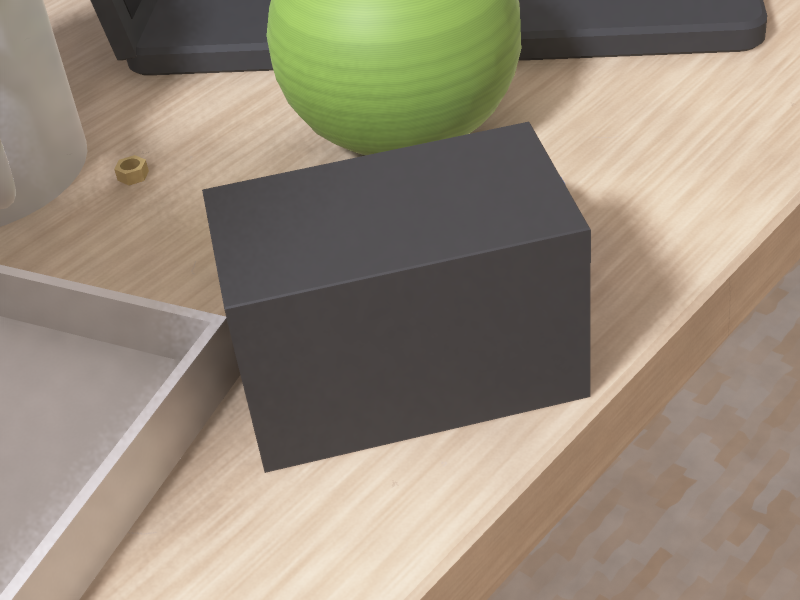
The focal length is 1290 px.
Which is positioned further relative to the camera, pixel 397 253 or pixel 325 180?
pixel 325 180

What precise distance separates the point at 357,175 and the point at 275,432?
0.069 metres

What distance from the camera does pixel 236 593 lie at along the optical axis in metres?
0.304

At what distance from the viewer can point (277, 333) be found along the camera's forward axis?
0.303 m

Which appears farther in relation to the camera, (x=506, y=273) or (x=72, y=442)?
(x=72, y=442)

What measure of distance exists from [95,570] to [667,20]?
28.1 centimetres

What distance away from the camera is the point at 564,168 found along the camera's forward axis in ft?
1.378

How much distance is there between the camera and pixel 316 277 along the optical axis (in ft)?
0.982

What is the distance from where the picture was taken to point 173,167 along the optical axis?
442 mm

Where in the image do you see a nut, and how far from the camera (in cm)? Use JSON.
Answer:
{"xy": [131, 170], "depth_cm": 43.4}

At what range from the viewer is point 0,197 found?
384mm

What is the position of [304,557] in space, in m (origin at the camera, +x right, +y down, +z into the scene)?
(-0.023, 0.062, 0.310)

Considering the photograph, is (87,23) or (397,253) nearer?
(397,253)

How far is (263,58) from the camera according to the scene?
48.0 cm

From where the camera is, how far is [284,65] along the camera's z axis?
40.1 centimetres

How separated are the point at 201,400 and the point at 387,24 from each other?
0.409 feet

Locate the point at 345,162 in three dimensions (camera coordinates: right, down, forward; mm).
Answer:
(-14, -36, 334)

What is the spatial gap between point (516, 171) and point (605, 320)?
6.2cm
